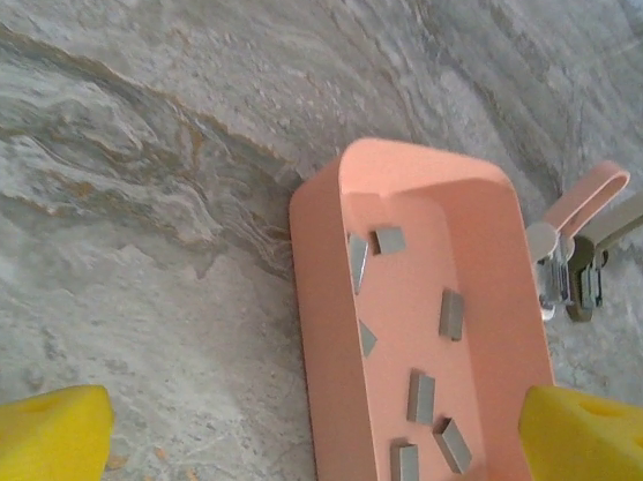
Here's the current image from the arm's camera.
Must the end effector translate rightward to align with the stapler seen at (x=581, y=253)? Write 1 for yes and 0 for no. 1
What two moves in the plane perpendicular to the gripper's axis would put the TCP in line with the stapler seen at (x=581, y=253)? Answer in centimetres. right: 20.4 centimeters, down: 8.5 centimeters
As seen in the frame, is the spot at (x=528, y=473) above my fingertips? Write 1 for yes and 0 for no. 0
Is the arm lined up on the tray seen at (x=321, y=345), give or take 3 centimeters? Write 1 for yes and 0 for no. 0
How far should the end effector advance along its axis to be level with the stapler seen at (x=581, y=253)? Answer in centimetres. 24.1 centimeters
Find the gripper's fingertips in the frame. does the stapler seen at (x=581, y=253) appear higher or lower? higher
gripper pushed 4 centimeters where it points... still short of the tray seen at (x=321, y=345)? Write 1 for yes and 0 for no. 1
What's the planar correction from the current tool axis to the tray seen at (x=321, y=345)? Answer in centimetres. right: 0.3 centimeters, down: 4.2 centimeters
